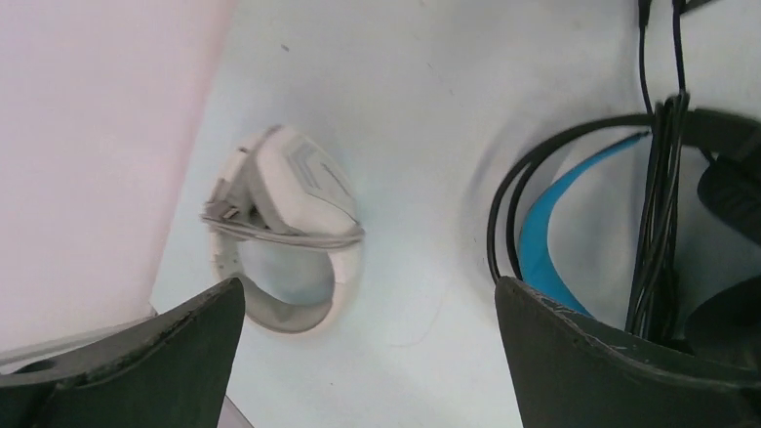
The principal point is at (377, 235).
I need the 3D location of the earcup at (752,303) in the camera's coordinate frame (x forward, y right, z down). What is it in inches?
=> (8.4, 7.6, 1.4)
